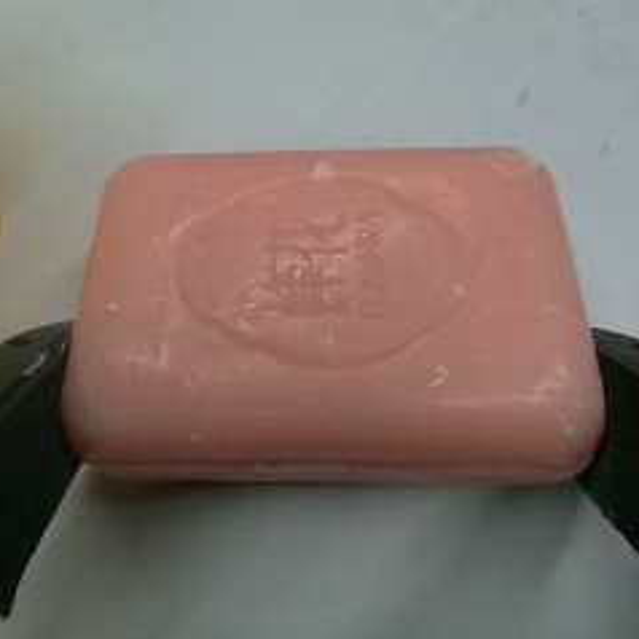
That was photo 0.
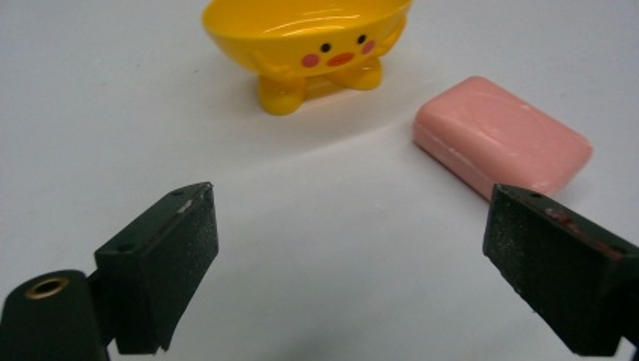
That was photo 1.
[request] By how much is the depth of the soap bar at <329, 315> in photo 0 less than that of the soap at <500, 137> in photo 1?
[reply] 3.2 inches
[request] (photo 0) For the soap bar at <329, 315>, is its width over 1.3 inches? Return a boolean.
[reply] true
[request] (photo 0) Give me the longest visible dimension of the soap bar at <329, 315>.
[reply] 2.8 inches
